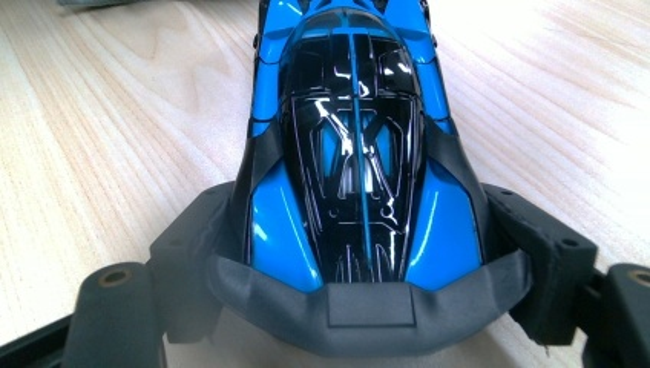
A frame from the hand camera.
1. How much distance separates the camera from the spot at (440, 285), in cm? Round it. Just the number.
6
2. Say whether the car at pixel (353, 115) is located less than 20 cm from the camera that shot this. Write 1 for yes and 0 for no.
1
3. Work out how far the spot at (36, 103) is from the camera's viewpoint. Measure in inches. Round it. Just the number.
5
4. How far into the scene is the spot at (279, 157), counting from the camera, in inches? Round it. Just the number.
3
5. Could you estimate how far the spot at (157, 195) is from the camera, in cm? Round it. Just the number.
11
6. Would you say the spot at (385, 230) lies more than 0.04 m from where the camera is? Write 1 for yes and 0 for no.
1
